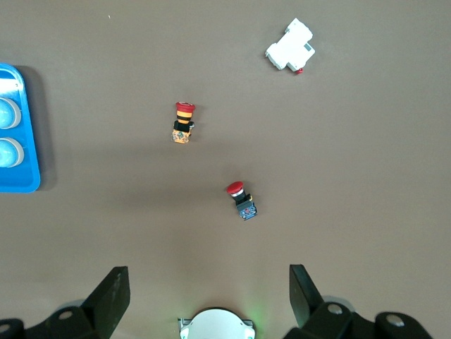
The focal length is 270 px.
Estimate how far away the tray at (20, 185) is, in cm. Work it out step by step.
Actual size ≈ 25.2 cm
Edges: (20, 73), (20, 193)
Size in the image = 193 − 73 = 120 px
Depth = focal length × actual size ÷ size in the image = 270 × 25.2 ÷ 120 = 56.7 cm
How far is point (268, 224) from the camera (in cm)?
61.4
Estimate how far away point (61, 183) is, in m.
0.610
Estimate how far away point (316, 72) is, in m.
0.523
